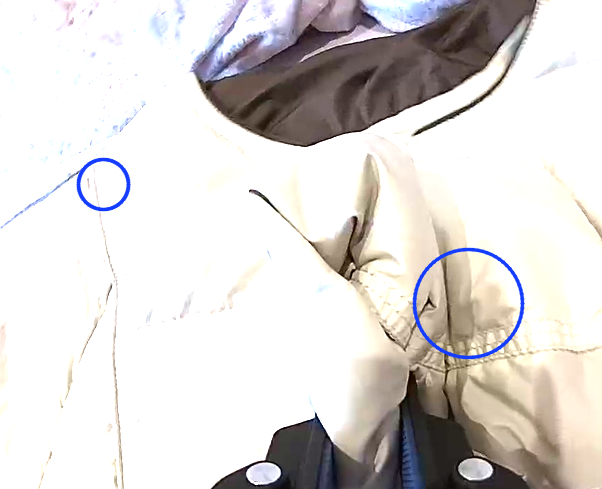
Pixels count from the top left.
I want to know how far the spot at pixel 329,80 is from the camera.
approximately 0.231 metres
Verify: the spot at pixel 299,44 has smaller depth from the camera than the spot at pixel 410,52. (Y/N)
N
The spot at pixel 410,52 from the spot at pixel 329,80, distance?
approximately 0.047 metres
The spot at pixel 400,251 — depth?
approximately 0.098 metres
